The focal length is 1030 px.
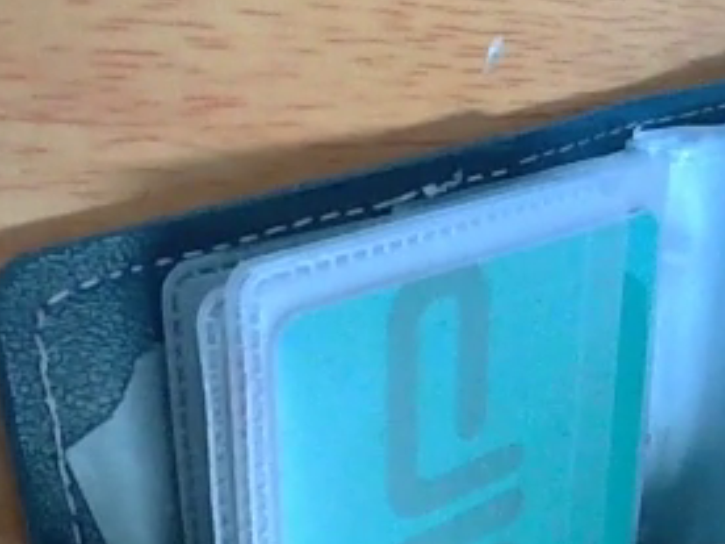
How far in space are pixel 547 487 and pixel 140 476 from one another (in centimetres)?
4.8

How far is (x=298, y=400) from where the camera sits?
87mm

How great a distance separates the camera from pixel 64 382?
0.083m

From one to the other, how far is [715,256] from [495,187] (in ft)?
0.128

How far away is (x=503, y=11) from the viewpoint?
0.370ft

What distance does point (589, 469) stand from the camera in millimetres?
119

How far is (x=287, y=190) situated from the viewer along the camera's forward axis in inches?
3.81

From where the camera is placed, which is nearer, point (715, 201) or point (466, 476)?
point (466, 476)

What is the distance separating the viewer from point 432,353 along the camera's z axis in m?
0.097

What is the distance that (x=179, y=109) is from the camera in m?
0.089

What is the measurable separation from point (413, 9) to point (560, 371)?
0.040 m

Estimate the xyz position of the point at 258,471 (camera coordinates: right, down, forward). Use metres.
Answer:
(-0.009, 0.017, 0.086)

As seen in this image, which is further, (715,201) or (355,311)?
(715,201)

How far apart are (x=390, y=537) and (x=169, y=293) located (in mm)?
32

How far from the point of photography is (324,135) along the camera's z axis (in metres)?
0.100

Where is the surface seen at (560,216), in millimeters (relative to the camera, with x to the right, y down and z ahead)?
(19, -5, 107)

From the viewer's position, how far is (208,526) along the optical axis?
0.089 m

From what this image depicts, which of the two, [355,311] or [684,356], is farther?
[684,356]

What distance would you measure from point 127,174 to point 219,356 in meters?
0.017

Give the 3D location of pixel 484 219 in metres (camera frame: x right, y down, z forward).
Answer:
(0.011, -0.005, 0.100)
